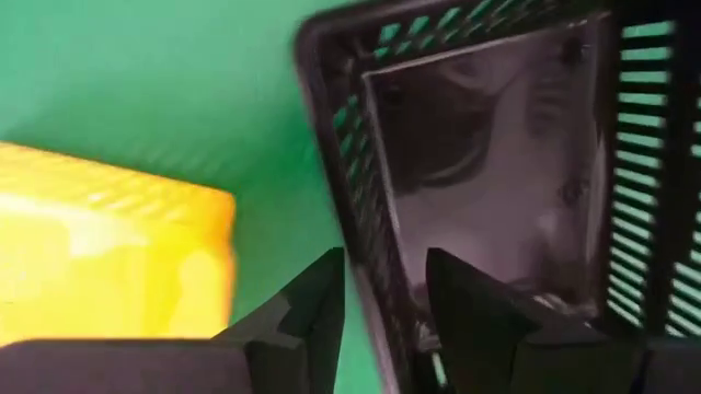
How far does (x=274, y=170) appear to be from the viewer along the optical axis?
13.9cm

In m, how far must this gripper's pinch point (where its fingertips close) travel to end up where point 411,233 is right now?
0.045

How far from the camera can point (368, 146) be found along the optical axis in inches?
5.23

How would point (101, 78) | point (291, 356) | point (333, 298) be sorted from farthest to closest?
point (101, 78) > point (333, 298) > point (291, 356)

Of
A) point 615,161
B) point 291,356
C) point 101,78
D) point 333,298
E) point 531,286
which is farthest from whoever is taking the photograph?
point 531,286

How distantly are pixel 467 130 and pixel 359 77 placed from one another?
47 millimetres

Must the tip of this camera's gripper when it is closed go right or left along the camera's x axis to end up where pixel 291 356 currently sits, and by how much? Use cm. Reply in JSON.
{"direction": "left", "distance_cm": 1.9}

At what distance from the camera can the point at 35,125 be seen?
5.01 inches

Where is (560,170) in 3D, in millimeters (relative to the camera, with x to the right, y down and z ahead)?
(86, -13, 146)

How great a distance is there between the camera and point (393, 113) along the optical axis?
0.134m

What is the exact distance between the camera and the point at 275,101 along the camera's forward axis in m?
0.129

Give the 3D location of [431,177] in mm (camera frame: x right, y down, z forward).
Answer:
(31, -9, 144)

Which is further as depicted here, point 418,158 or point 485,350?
point 418,158

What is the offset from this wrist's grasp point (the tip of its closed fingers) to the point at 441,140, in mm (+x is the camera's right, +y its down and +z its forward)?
(24, -42, 29)

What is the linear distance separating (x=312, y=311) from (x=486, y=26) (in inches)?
4.37

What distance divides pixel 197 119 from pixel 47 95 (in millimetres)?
52

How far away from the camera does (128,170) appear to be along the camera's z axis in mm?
133

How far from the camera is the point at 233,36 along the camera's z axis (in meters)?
0.120

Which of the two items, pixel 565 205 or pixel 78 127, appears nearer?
pixel 78 127

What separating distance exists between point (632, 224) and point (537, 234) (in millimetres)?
37

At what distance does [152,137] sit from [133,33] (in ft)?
0.116

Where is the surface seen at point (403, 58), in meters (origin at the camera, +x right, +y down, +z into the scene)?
(0.018, -0.051, 0.127)

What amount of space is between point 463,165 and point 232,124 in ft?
0.299

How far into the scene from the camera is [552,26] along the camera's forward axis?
12.6 cm

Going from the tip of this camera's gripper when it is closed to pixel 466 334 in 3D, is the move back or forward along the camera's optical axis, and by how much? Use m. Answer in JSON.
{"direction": "back", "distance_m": 0.034}

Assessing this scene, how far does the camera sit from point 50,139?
0.425 ft
